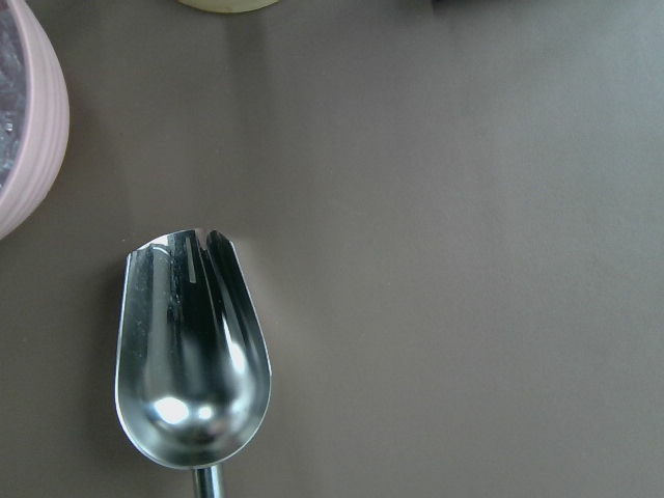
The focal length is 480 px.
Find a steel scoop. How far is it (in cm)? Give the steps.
Location: (192, 367)
Opposite edges: (192, 229), (192, 469)
Span in the image = 469 - 229 = 240 px
Real span ≈ 15.1 cm
Depth = focal length · real span / span in the image = 480 · 15.1 / 240 = 30.2 cm
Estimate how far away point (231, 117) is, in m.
0.329
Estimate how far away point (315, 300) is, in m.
0.332
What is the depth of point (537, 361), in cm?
32.9
